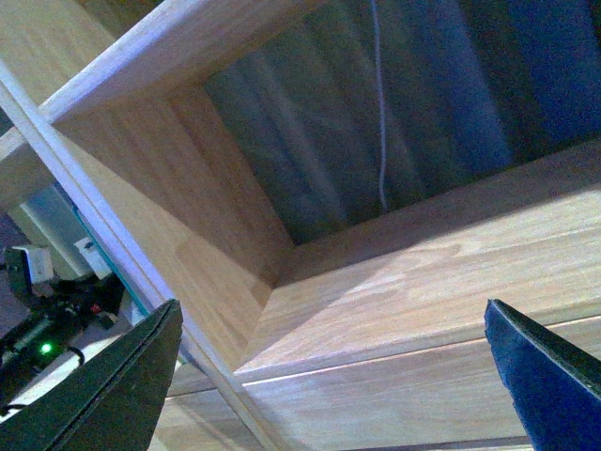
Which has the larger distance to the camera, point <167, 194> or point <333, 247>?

Point <333, 247>.

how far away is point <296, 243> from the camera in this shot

Somewhere near 70.7 centimetres.

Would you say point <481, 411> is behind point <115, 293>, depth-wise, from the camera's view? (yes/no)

No

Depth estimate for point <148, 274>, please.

It's 39.5 centimetres away.

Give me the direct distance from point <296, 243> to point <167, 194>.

They're about 30.9 centimetres apart.

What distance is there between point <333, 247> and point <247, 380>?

roughly 25.5 centimetres

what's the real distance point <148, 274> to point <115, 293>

Roughly 14.8 centimetres in a straight line.

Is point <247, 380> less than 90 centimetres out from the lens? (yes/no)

Yes

